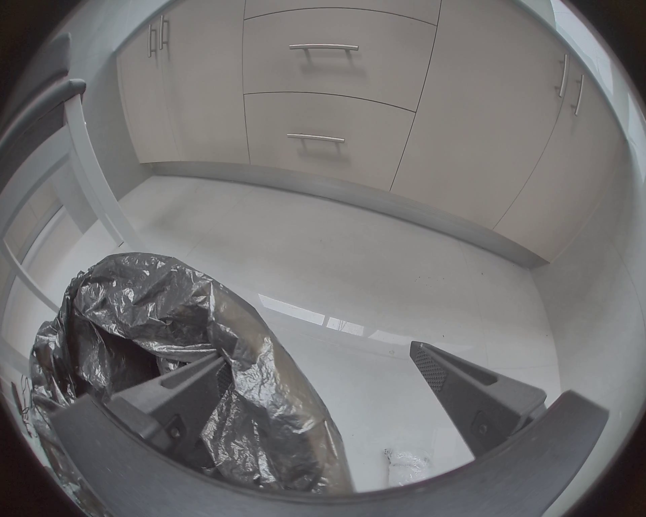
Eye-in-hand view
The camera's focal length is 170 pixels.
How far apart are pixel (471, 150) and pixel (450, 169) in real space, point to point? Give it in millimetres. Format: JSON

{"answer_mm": 72}

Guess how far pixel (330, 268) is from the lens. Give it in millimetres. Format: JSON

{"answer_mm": 407}

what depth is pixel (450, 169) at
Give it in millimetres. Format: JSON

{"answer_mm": 356}

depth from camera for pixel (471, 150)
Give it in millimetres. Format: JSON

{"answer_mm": 302}

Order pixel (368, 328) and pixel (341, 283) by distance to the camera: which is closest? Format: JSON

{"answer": "pixel (368, 328)"}

